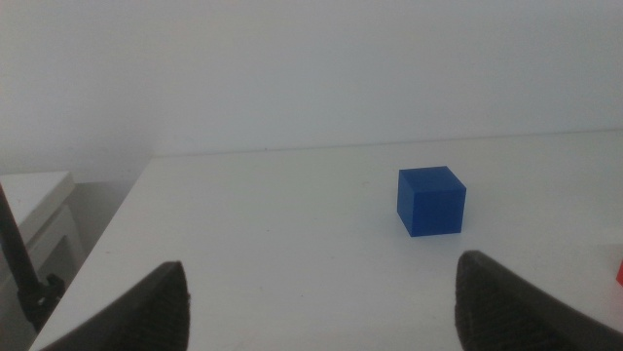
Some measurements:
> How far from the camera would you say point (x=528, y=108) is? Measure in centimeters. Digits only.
64.0
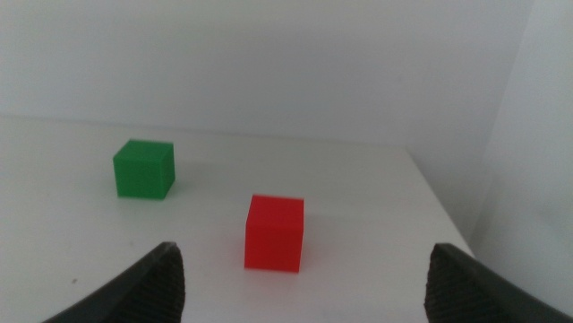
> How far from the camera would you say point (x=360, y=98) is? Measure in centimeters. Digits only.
63.7
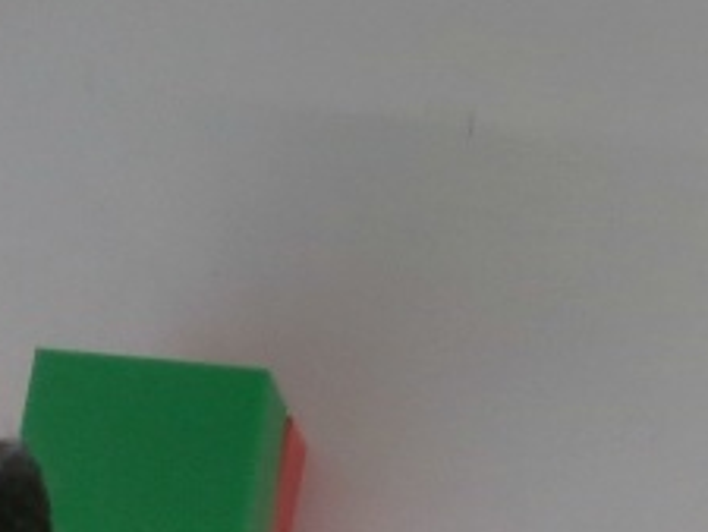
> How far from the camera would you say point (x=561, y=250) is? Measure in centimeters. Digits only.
41.7
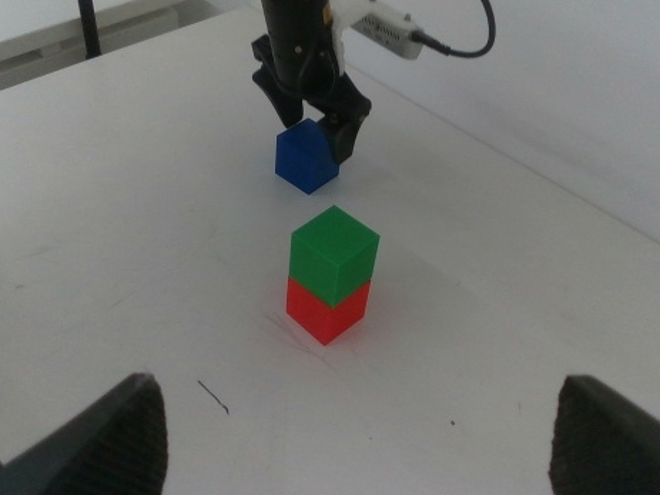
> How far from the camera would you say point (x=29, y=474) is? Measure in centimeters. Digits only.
7.9
